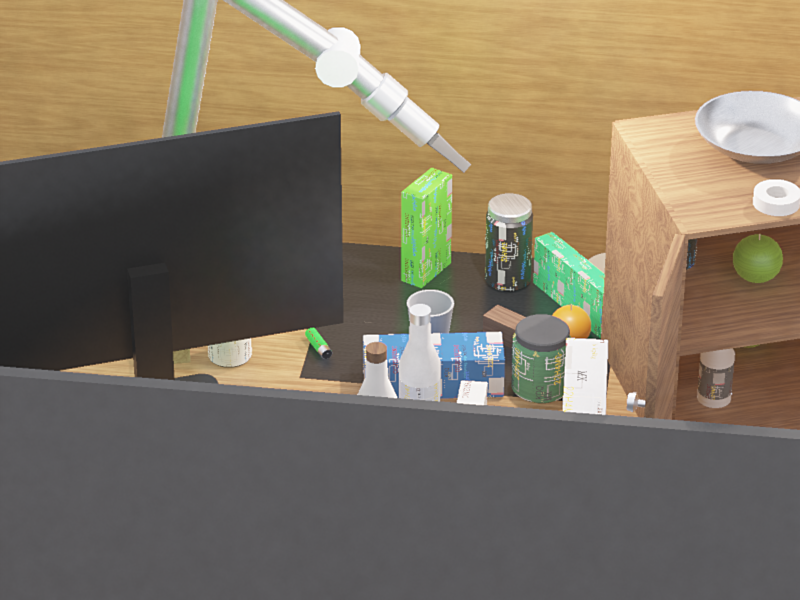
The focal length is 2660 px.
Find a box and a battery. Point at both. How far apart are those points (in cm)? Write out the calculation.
Box: pixel (426, 227), depth ≈ 419.8 cm
Battery: pixel (318, 343), depth ≈ 409.6 cm
Gap in the image plane ≈ 24.7 cm
Depth gap = 419.8 - 409.6 = 10.2 cm
Total distance = sqrt(gap in the image plane^2 + depth gap^2) = sqrt(24.7^2 + 10.2^2) = 26.7 cm
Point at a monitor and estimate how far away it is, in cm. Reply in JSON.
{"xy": [170, 245], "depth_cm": 379.5}
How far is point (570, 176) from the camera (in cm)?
449.9
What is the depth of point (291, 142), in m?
3.76
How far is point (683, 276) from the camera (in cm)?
368.2
